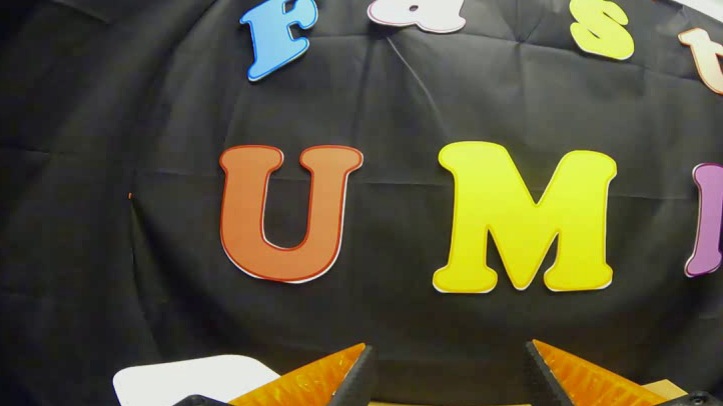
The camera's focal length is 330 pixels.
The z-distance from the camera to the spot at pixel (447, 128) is 22.2 inches.
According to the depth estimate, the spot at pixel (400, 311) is 21.5 inches from the camera.
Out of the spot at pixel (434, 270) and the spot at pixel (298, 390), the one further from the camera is the spot at pixel (434, 270).
